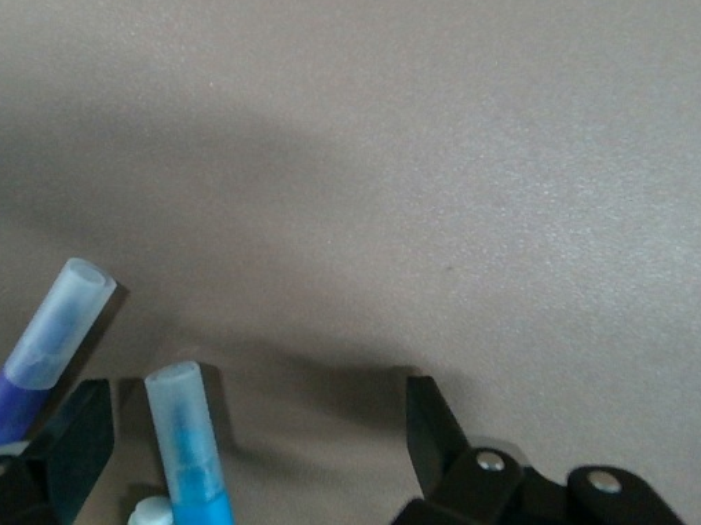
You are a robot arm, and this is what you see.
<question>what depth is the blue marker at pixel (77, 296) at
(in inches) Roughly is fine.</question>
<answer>Roughly 6 inches.</answer>
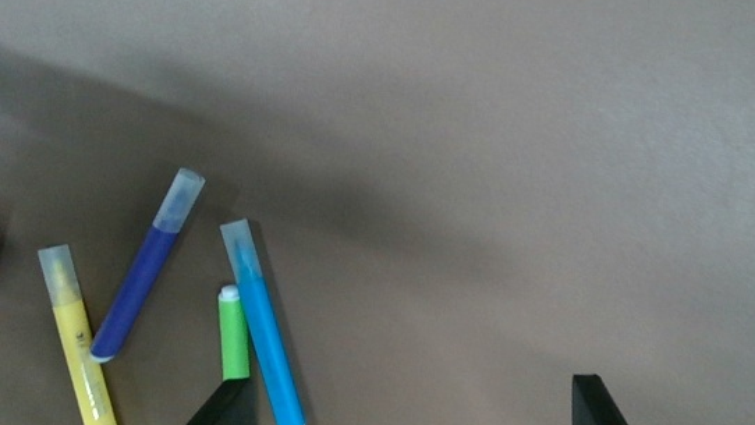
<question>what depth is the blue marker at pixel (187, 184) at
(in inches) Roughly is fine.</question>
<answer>Roughly 12 inches.</answer>
